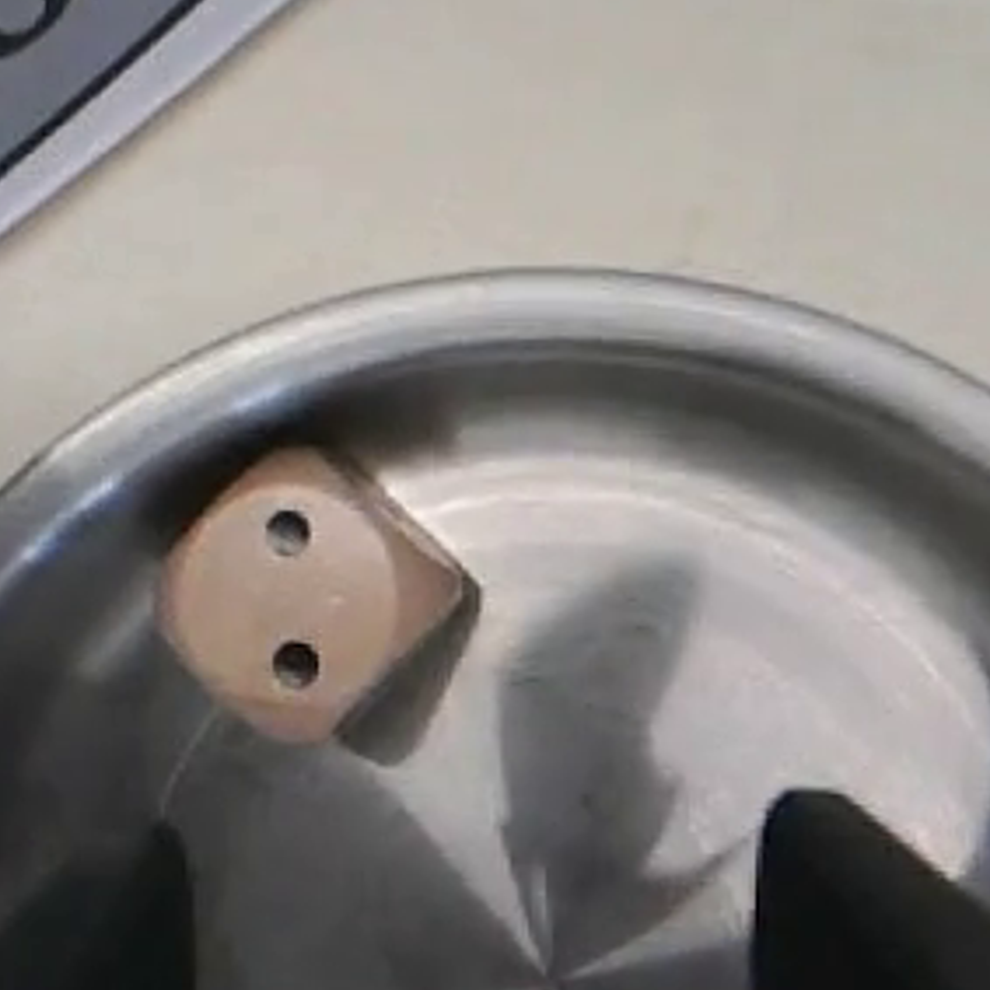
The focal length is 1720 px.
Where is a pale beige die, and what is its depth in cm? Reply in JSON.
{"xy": [302, 592], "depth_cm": 20.3}
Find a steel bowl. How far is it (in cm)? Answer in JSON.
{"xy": [774, 557], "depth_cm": 22.3}
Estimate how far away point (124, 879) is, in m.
0.111
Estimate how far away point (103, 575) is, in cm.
21.0
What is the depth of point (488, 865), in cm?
22.7
